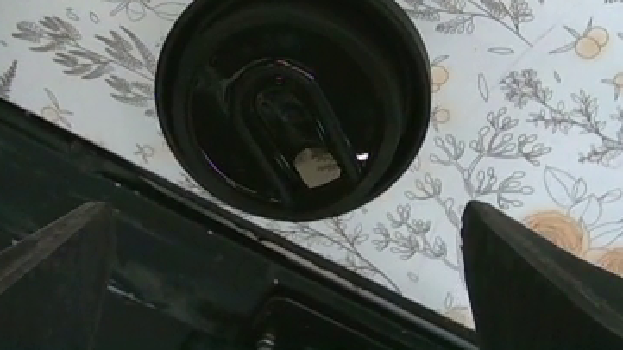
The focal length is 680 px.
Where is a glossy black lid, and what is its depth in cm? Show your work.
Pixel: (294, 90)
Endpoints: (156, 91), (428, 91)
Span in pixels = 428 - 156 = 272 px
True span ~ 8.4 cm
Depth = focal length * true span / span in pixels = 680 * 8.4 / 272 = 21.0 cm
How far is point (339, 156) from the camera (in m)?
0.21
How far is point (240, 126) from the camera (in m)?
0.21
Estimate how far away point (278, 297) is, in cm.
37.2
